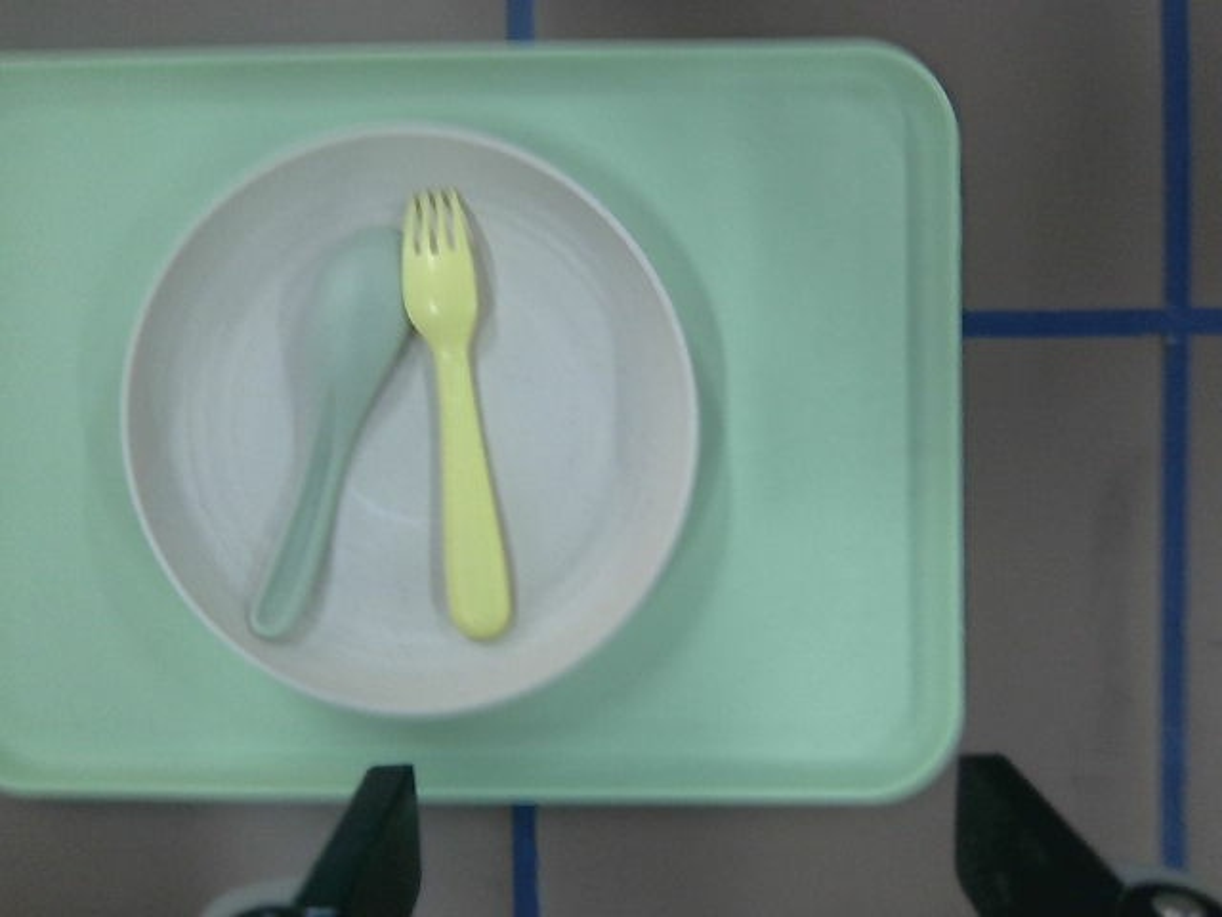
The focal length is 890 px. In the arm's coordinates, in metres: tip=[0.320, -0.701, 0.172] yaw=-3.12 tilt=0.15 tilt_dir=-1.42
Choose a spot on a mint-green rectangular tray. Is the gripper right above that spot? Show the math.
Mint-green rectangular tray: at (783, 176)
Spot straight below the gripper: (661, 636)
Offset right in the image ~ 0.048 m
Offset up in the image ~ 0.166 m
Image right, in the arm's axes = (cos(yaw), sin(yaw)) = (cos(-3.12), sin(-3.12)) = (-1.000, -0.022)
Image up, in the arm's axes = (-sin(yaw), cos(yaw)) = (0.022, -1.000)
Move = offset right * image right + offset up * image up = 0.048 * (-1.000, -0.022) + 0.166 * (0.022, -1.000) = (-0.044, -0.167) m
Target = tip + move = (0.320, -0.701) + (-0.044, -0.167) = (0.276, -0.868) m
Length of the move = sqrt((-0.044)**2 + (-0.167)**2) = 0.173 m
Lined up (within 0.02 m)? 0.173 >= 0.02, so no
